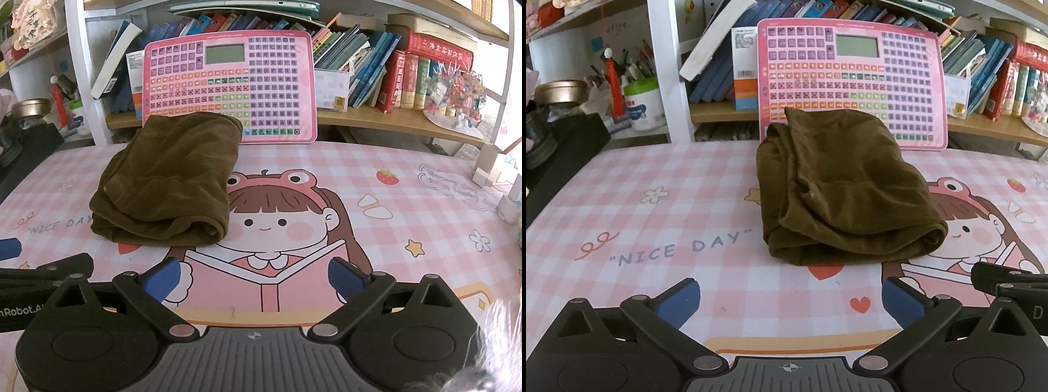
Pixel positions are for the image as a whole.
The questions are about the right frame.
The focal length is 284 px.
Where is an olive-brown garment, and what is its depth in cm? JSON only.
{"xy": [840, 193], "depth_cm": 24.8}
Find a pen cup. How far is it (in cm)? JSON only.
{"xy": [643, 102], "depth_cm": 46.6}
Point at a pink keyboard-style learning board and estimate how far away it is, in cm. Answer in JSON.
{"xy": [866, 76], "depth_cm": 39.1}
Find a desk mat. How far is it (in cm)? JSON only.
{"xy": [700, 185], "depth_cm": 34.9}
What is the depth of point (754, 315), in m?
0.21
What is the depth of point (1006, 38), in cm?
40.5
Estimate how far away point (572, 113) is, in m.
0.45
